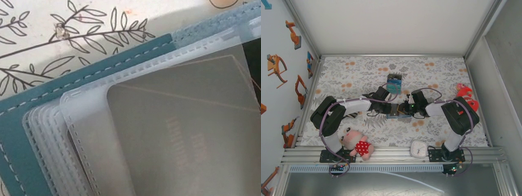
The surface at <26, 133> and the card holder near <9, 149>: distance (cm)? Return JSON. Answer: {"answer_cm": 0.6}
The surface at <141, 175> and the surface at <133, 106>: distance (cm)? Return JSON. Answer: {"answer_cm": 1.9}
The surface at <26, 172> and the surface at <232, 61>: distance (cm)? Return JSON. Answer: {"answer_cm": 6.3}
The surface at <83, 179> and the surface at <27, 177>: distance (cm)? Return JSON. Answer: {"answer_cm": 1.5}
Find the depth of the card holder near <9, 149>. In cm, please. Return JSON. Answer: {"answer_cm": 8.4}
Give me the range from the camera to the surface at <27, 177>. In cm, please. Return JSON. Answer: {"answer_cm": 8.5}
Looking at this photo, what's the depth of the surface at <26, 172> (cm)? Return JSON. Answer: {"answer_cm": 8.5}
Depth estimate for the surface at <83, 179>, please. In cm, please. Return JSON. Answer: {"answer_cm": 8.5}
